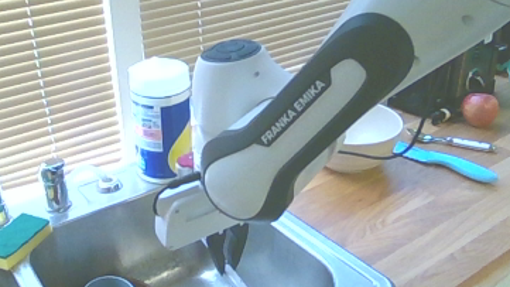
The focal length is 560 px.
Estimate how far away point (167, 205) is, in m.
0.677
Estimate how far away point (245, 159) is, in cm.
51.8
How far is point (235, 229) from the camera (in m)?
0.754
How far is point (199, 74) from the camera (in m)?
0.618
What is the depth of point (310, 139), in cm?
48.0
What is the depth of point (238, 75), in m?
0.597
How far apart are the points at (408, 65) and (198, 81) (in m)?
0.249
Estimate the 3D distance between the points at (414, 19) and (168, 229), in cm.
39.2
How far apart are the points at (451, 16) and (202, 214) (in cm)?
39.3
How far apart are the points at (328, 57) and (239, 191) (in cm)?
15.6
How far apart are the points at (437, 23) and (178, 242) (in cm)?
41.7
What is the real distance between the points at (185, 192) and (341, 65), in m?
0.304
